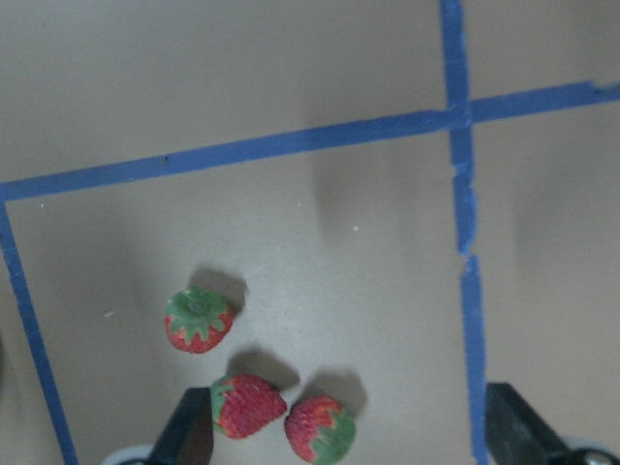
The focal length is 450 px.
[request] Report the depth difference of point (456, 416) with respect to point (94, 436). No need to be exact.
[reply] -0.04 meters
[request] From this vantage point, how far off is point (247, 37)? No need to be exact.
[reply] 0.20 meters
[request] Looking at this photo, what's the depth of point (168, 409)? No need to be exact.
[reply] 0.25 meters
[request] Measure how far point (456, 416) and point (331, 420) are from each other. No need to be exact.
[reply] 0.07 meters
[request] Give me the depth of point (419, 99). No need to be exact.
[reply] 0.20 meters
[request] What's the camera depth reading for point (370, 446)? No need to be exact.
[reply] 0.24 meters
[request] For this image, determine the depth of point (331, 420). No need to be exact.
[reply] 0.21 meters
